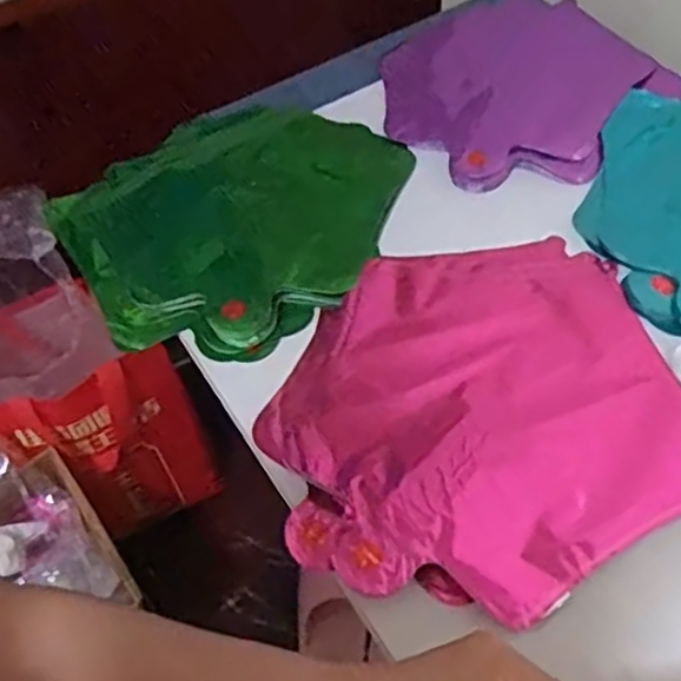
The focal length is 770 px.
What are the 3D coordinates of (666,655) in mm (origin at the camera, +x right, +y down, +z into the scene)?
(157, 152, 393)

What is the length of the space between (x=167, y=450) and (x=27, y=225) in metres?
0.371

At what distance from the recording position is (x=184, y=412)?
42.12 inches

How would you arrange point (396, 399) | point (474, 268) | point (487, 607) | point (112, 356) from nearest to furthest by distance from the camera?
1. point (487, 607)
2. point (396, 399)
3. point (474, 268)
4. point (112, 356)

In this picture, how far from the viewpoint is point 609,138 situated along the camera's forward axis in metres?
0.613

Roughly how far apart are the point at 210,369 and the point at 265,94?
309mm

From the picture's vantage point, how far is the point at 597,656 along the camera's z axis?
394 millimetres

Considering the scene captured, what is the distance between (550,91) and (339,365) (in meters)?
0.332

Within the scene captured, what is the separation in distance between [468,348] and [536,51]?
34.4cm

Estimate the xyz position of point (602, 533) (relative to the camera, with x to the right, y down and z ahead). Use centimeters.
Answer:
(13.9, 10.2, 42.5)

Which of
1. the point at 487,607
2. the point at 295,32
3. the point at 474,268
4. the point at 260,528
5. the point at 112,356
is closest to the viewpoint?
the point at 487,607

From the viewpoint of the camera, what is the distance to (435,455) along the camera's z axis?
1.462 ft

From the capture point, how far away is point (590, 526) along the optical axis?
42.6 cm

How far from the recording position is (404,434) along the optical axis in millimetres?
457

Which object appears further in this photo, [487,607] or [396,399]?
[396,399]

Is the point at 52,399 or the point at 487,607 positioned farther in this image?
the point at 52,399

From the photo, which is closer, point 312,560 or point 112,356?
point 312,560

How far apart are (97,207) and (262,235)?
0.148m

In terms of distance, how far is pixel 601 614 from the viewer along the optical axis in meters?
0.404

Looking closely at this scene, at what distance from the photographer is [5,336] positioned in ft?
3.459

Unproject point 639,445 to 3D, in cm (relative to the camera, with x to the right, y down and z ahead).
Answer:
(16.9, 5.9, 45.3)

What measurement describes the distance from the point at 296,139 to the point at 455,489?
33.5cm

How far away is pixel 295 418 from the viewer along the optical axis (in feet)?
1.567
